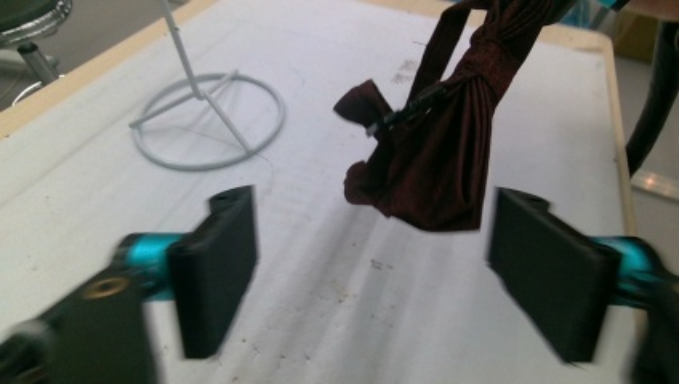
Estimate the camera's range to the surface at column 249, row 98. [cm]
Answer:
34.9
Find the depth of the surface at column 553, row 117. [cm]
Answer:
34.3
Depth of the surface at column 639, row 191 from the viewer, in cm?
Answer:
107.2
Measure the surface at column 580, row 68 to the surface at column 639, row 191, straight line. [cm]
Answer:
94.7
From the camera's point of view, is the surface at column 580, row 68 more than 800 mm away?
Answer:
No
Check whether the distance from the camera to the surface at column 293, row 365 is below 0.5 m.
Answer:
Yes
